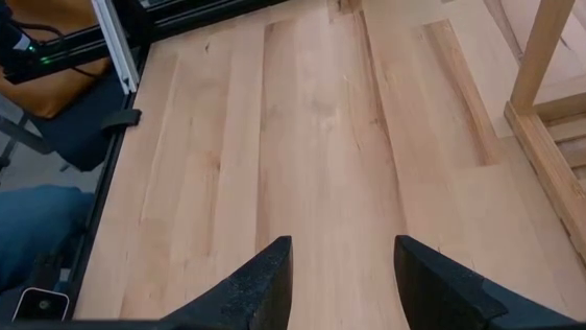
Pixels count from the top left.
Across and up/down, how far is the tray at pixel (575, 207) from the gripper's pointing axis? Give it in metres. right: 0.168 metres, down: 0.037 metres
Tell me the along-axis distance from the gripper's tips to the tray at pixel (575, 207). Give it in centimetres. 11.6 centimetres
